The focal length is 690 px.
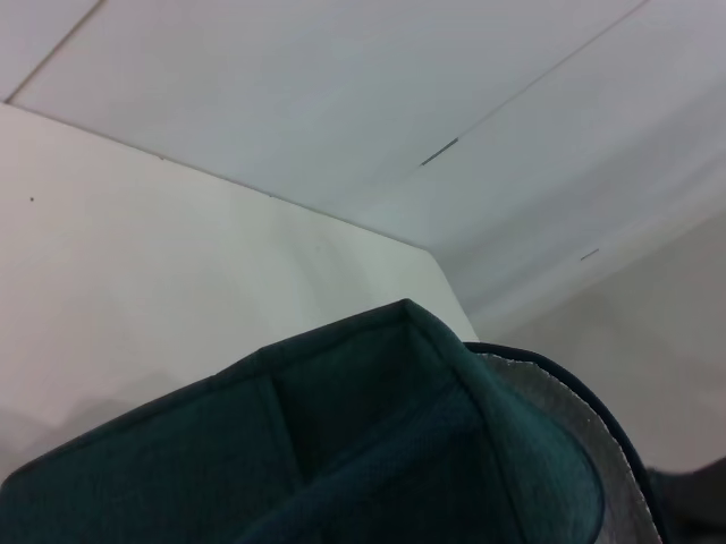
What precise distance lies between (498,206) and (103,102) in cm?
56.3

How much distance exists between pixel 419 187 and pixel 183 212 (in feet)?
1.017

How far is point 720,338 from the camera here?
5.042 ft

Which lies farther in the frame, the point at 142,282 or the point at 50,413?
the point at 142,282

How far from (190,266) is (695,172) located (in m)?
0.954

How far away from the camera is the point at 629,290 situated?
1.604 metres

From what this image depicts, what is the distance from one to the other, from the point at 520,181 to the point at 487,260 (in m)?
0.249

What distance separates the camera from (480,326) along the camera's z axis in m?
1.485

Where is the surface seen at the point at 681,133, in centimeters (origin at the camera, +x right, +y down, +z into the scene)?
(43.2, -18.9, 92.7)

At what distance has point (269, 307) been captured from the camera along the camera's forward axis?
51.7cm

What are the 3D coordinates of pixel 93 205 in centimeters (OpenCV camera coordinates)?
(-15.6, -4.2, 41.4)

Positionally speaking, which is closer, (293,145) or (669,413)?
(293,145)

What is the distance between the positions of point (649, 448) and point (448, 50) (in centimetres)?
134.6

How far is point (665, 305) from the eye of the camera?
5.172ft

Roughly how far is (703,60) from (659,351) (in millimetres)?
983

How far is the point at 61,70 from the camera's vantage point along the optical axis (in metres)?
0.395

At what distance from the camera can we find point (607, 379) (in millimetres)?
1631

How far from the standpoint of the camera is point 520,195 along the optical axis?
2.877 ft

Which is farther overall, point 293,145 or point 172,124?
point 293,145

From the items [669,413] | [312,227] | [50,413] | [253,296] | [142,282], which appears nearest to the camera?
[50,413]

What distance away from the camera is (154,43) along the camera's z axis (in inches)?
15.99

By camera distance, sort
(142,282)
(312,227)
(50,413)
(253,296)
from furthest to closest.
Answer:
1. (312,227)
2. (253,296)
3. (142,282)
4. (50,413)

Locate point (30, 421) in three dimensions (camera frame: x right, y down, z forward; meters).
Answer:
(-0.141, 0.063, 0.302)
